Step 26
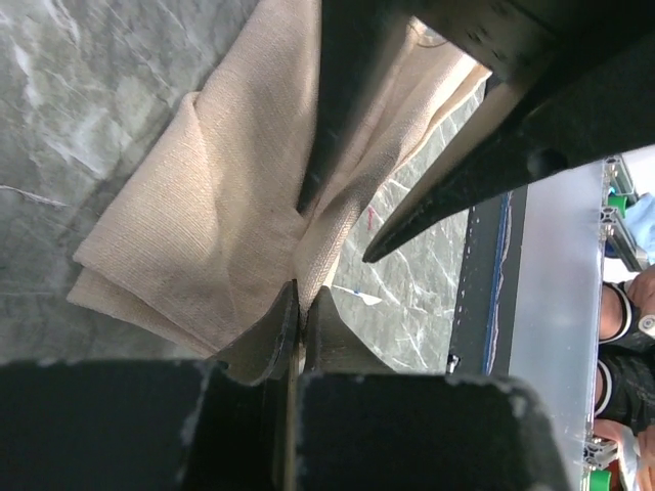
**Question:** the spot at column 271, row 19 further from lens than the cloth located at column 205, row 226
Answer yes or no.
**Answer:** yes

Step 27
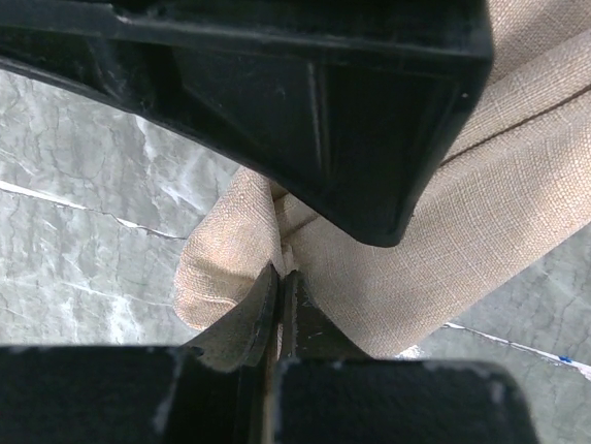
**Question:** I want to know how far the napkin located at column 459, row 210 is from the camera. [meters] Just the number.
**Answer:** 0.13

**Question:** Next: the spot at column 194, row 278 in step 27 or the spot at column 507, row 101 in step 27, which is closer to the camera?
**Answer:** spot at column 507, row 101 in step 27

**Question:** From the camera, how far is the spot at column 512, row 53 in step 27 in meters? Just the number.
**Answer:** 0.12

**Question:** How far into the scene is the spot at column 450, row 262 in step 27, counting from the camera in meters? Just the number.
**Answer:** 0.13

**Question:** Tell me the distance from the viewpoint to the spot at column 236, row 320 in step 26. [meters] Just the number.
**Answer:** 0.16

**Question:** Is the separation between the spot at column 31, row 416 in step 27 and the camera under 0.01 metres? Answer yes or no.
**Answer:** no

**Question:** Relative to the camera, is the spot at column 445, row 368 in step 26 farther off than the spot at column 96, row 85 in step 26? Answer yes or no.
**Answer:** yes

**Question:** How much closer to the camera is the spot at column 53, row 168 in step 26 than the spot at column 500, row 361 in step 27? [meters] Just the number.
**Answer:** 0.02

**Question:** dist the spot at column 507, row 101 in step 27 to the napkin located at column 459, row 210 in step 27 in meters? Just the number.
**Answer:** 0.04

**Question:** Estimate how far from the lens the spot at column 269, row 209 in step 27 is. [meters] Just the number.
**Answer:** 0.14

